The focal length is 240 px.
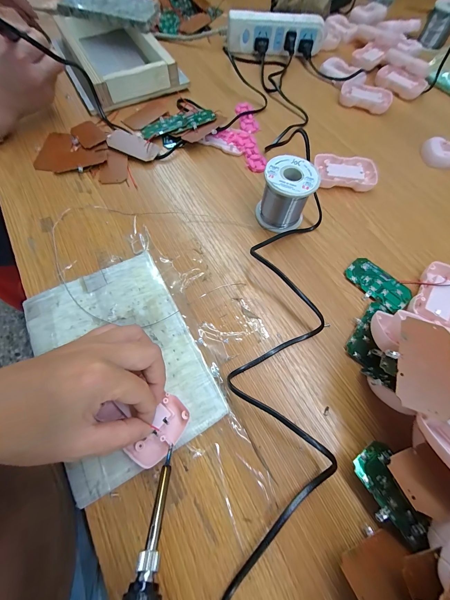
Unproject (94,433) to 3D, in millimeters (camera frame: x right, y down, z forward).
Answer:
(-84, 86, 157)

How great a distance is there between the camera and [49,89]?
34.5 centimetres

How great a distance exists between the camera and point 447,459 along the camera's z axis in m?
0.16

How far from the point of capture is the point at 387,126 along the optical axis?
16.97 inches

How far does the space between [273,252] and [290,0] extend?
692mm

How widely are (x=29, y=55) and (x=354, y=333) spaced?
1.722 ft

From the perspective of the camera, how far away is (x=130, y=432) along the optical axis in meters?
0.17

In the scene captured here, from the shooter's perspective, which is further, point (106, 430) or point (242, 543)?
point (242, 543)

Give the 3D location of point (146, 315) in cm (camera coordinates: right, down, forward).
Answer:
(-8.3, 1.6, 25.6)

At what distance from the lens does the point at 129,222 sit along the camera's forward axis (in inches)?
12.32

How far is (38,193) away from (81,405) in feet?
1.06

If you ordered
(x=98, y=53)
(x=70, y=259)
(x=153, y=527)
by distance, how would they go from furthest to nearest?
(x=98, y=53)
(x=70, y=259)
(x=153, y=527)

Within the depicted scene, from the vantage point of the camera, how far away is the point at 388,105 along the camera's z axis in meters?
0.44

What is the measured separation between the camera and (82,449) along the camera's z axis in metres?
0.15

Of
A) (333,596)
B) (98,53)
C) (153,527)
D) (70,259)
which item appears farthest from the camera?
(98,53)

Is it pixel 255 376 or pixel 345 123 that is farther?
pixel 345 123

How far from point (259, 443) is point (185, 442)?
2.60 inches

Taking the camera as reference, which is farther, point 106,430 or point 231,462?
point 231,462

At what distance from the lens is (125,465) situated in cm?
20.4

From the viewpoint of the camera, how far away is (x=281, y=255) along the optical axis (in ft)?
0.97

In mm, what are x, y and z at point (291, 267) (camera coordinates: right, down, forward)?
(80, -40, 294)

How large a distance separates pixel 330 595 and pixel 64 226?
1.435 ft

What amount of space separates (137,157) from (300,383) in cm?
37.3
